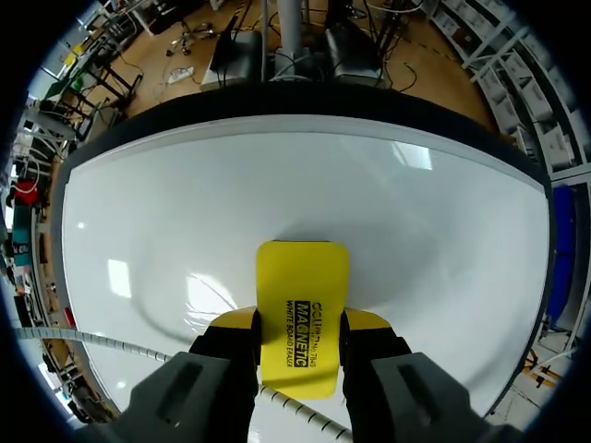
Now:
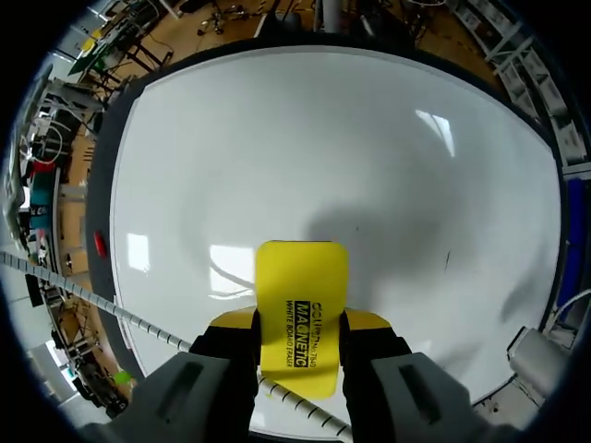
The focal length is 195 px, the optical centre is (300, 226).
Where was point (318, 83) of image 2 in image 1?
[173, 210]
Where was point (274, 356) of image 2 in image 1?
moved
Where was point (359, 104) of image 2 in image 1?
[216, 244]
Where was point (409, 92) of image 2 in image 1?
[301, 201]
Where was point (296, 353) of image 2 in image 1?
moved
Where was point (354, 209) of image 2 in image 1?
hidden
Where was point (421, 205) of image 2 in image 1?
hidden
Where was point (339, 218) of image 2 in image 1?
hidden
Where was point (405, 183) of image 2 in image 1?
hidden
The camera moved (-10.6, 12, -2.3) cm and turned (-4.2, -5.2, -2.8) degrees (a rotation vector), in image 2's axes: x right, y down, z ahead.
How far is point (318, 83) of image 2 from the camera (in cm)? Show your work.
Match in image 1: (173, 210)
Lens distortion: too large to triangulate
Depth by eye: about 16.1 cm
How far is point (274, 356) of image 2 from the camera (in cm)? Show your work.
Match in image 1: it moved, so can't triangulate
Depth by eye: about 8.8 cm
